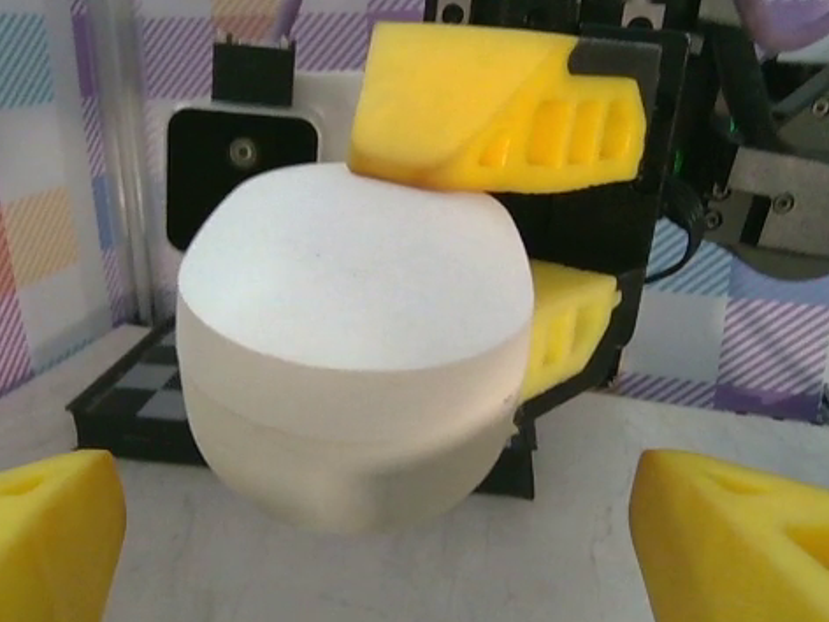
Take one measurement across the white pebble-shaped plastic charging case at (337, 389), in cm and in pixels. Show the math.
True span ~ 4.4 cm
Opposite edges: (308, 525), (382, 182)
Span in the image = sqrt((382 - 308)**2 + (525 - 182)**2) = 351 px
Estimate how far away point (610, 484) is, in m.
0.50
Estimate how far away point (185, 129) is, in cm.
18.0
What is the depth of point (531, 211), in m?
0.17
